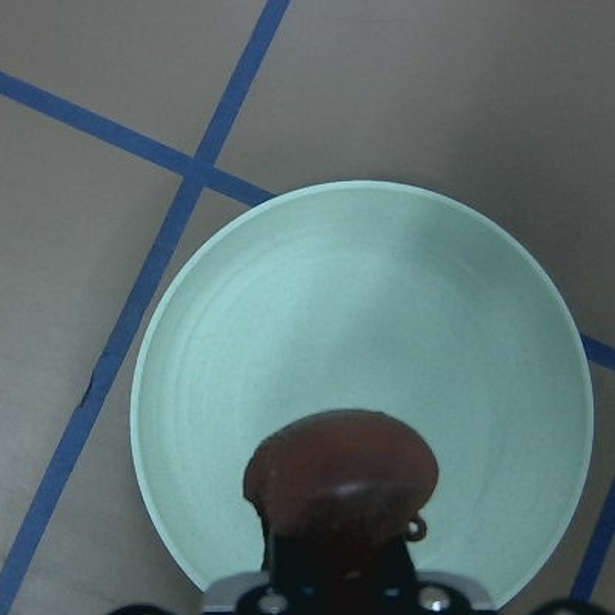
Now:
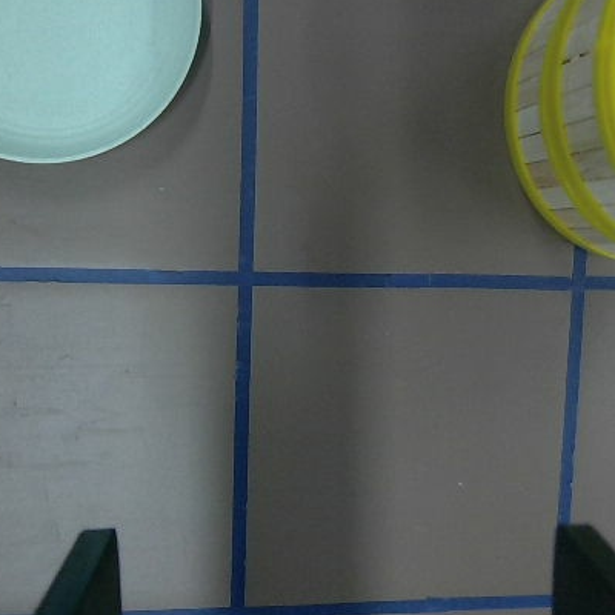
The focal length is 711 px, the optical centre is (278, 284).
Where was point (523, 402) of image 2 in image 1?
out of view
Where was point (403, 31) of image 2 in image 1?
out of view
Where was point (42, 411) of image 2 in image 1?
out of view
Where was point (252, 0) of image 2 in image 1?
out of view
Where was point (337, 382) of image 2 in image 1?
out of view
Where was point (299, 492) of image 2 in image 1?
out of view
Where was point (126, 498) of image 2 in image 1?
out of view
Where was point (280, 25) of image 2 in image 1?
out of view
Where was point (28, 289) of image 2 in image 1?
out of view
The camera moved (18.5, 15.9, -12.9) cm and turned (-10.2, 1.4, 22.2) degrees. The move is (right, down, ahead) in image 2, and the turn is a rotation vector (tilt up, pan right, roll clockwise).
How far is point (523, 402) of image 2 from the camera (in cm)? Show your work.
Match in image 1: out of view, so can't triangulate
Depth ≈ 51.6 cm
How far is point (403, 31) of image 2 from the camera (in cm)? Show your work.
Match in image 1: out of view, so can't triangulate
Depth ≈ 48.5 cm
